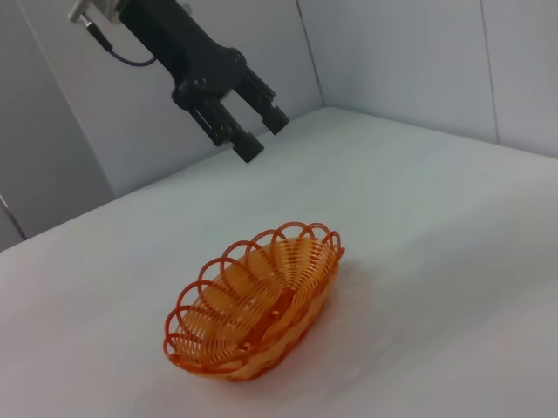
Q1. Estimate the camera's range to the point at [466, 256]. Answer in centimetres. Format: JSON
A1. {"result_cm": 44.6}

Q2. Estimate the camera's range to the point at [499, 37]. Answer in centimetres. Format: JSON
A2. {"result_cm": 54.9}

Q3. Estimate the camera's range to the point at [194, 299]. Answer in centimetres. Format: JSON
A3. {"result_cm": 51.5}

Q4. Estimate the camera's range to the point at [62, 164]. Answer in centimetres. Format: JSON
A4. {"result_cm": 103.4}

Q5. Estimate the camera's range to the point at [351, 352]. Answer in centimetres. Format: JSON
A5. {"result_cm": 38.7}

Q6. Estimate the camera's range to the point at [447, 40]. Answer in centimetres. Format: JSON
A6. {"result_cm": 61.5}

